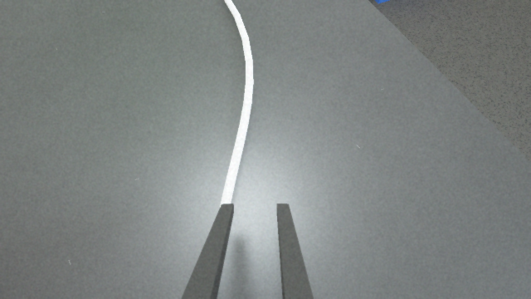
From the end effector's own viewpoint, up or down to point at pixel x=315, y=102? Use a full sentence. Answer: In image space, the end effector points at pixel x=315, y=102 after moving up.
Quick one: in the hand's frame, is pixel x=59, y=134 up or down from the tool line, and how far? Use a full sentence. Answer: According to the wrist camera, pixel x=59, y=134 sits relative to the claw's center line at 0.7 inches up.
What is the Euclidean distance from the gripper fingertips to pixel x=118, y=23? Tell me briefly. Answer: Measured from the fingertips, pixel x=118, y=23 is 7.9 inches away.
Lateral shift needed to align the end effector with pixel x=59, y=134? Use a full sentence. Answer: The left/right gap between the gripper fingers and pixel x=59, y=134 measures 5.0 inches left.
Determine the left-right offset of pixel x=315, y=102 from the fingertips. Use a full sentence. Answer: The left-right offset of pixel x=315, y=102 with respect to the end effector is 1.5 inches right.
